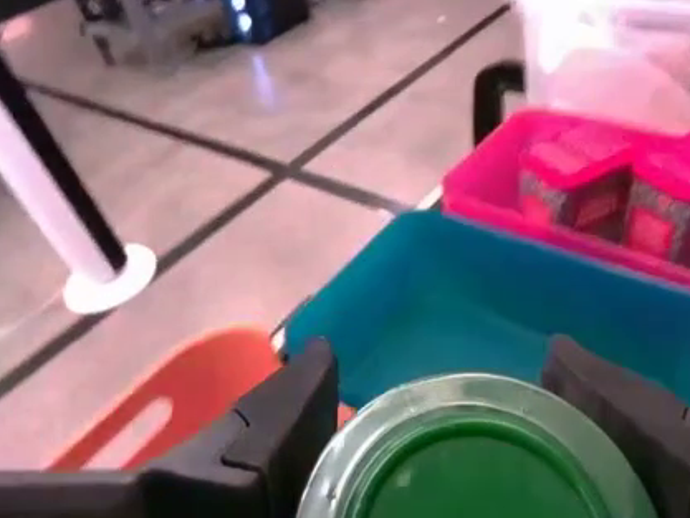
- Estimate depth: the spot at pixel column 282, row 467. Measure in mm. A rough figure will do.
= 65
- Range to the green-lidded jar seen at column 482, row 482? Measure in mm. A rough figure will do.
= 66
- So how far away from us is the spot at pixel column 378, row 278 in this picture? Measure in mm. A rough figure will do.
= 327
- i need the depth for the blue bin seen at column 508, row 308
Measure in mm. A rough figure will do.
= 334
- Camera-wise, the spot at pixel column 359, row 76 or the spot at pixel column 629, row 156, which is closer?
= spot at pixel column 629, row 156
- Can you tell how far the spot at pixel column 179, row 161 is from the camera? Measure in mm. A rough figure will do.
= 2500
